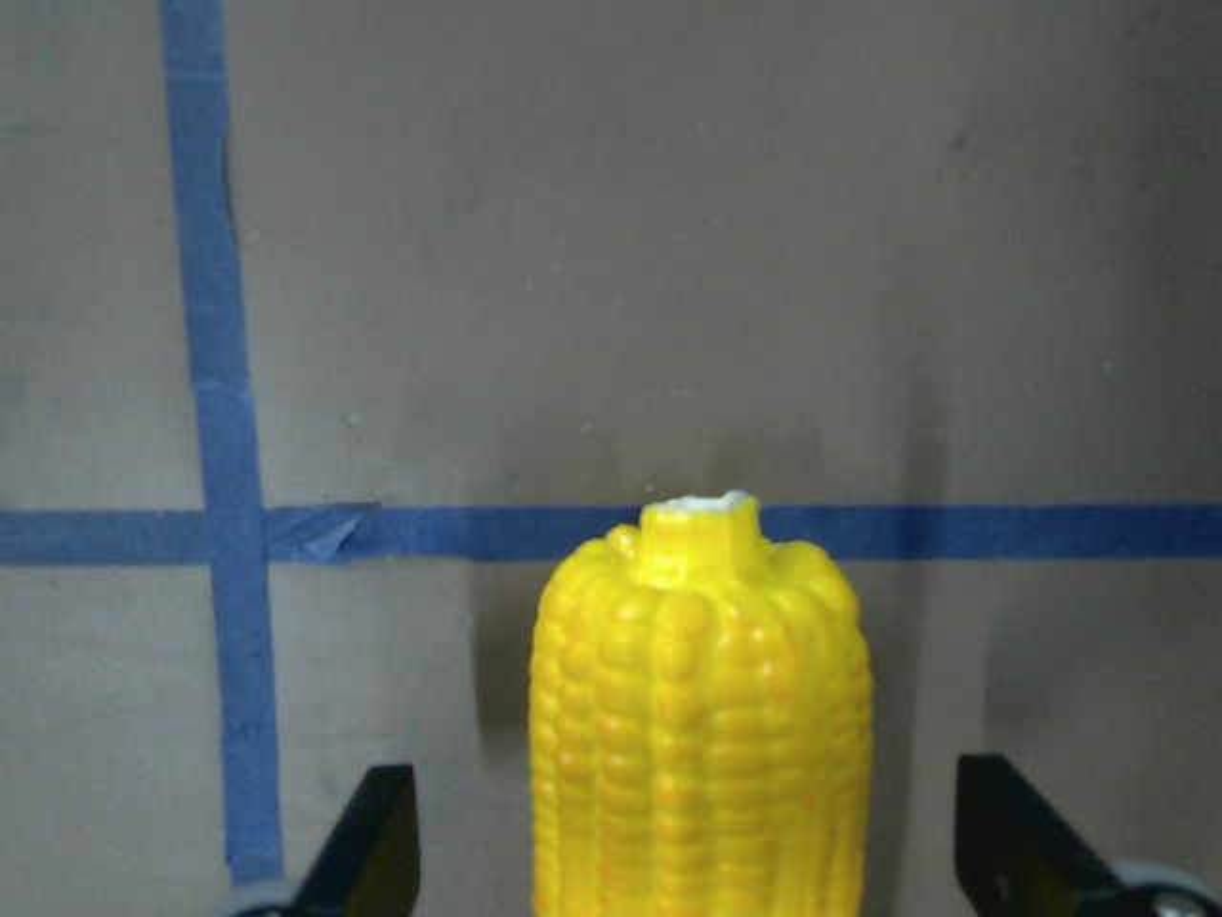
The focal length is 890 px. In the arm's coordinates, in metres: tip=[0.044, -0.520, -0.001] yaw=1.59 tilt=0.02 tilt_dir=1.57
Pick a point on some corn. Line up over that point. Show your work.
Corn: pixel (701, 726)
Going straight down, the gripper lands at: (680, 780)
Gap right in the image ≈ 0.000 m
Gap up in the image ≈ 0.027 m
Image right, in the arm's axes = (cos(yaw), sin(yaw)) = (cos(1.59), sin(1.59)) = (-0.019, 1.000)
Image up, in the arm's axes = (-sin(yaw), cos(yaw)) = (-1.000, -0.019)
Move = gap right · image right + gap up · image up = 0.000 · (-0.019, 1.000) + 0.027 · (-1.000, -0.019) = (-0.027, -0.001) m
Target = tip + move = (0.044, -0.520) + (-0.027, -0.001) = (0.017, -0.521) m
Distance to move = √((-0.027)² + (-0.001)²) = 0.027 m
Lined up to begin with (within 0.02 m)? 0.027 ≥ 0.02, so no
